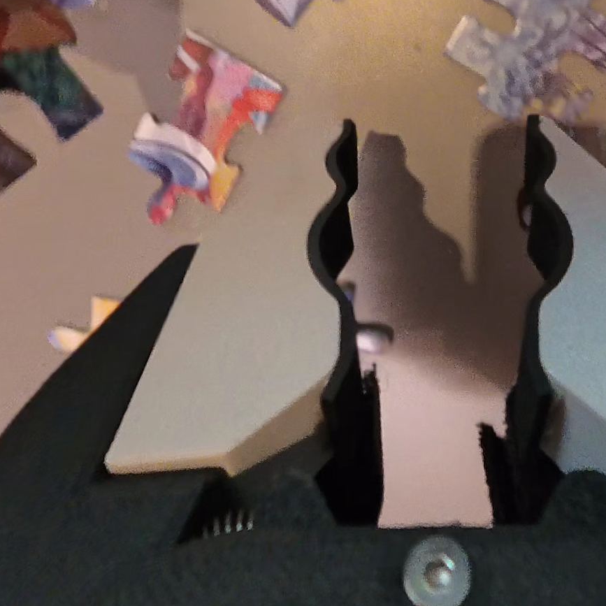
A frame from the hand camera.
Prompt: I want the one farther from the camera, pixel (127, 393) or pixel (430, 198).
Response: pixel (430, 198)

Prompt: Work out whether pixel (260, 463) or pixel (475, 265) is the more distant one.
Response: pixel (475, 265)

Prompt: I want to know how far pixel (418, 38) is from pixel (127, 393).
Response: 12.9 cm

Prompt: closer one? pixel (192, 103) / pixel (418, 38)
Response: pixel (418, 38)

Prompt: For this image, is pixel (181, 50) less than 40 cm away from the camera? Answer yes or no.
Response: yes

